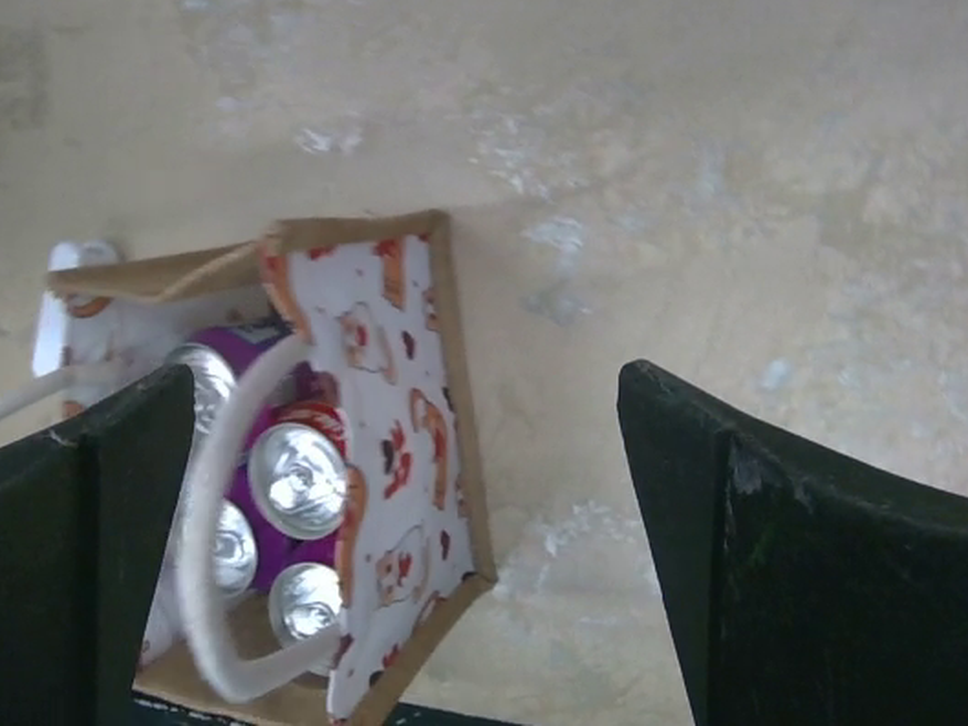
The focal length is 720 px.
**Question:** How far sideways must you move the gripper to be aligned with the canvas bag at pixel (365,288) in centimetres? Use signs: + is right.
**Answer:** -1.9

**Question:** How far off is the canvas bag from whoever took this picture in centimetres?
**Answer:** 32.5

